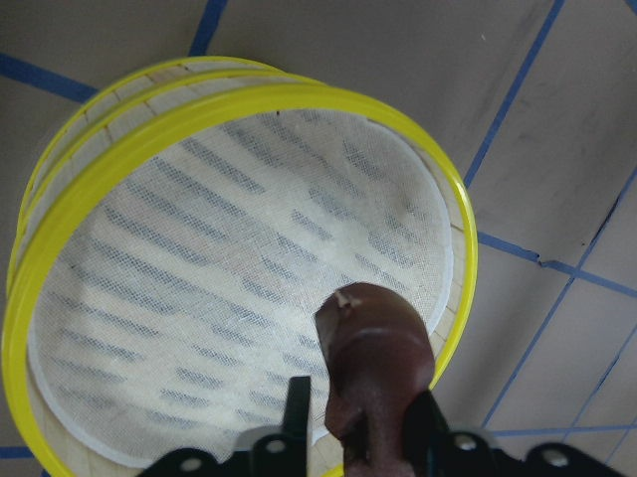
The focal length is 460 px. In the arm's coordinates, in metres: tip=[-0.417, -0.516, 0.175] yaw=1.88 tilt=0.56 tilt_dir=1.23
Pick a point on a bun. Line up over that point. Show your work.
Bun: at (373, 363)
Where the gripper would land: (357, 405)
Gap right in the image ≈ 0.002 m
Gap up in the image ≈ 0.023 m
Image right, in the arm's axes = (cos(yaw), sin(yaw)) = (cos(1.88), sin(1.88)) = (-0.304, 0.953)
Image up, in the arm's axes = (-sin(yaw), cos(yaw)) = (-0.953, -0.304)
Move = gap right × image right + gap up × image up = 0.002 × (-0.304, 0.953) + 0.023 × (-0.953, -0.304) = (-0.023, -0.005) m
New position = tip + move = (-0.417, -0.516) + (-0.023, -0.005) = (-0.440, -0.521) m
Distance to move = √((-0.023)² + (-0.005)²) = 0.024 m
Already lined up (within 0.02 m)? 0.024 ≥ 0.02, so no
